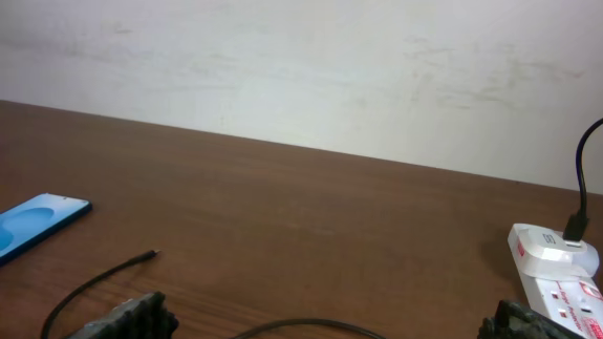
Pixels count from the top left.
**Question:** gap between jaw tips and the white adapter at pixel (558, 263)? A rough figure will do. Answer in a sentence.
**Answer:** The Euclidean distance from the gripper fingertips to the white adapter at pixel (558, 263) is 32 cm.

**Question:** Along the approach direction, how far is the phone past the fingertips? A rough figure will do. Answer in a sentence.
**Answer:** To be level with the phone, the gripper must still advance 25 cm.

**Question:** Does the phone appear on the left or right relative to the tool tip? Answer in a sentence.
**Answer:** Aligning the TCP with the phone requires a shift to the left.

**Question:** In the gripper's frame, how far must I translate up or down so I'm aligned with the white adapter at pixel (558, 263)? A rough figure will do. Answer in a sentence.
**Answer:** The TCP, moving up or down in the gripper's own frame to center on the white adapter at pixel (558, 263), needs to go 13 cm down.

